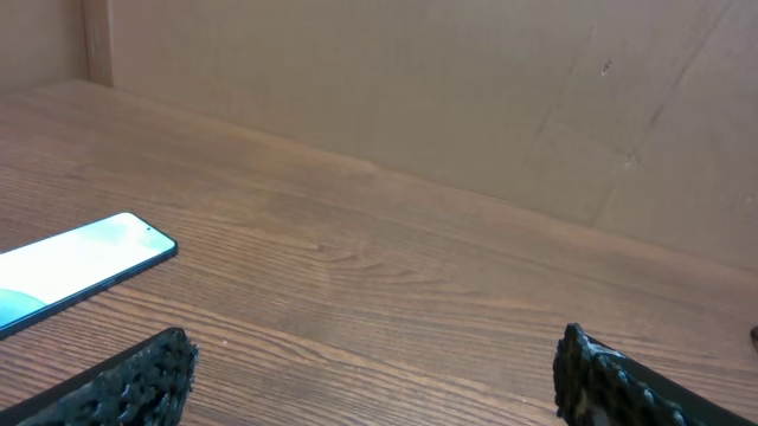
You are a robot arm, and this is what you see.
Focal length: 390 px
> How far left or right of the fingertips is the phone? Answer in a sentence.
With respect to the gripper tips, the lateral displacement of the phone is 240 mm left.
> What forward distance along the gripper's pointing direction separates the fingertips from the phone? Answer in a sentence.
The along-axis distance from the fingertips to the phone works out to 166 mm.
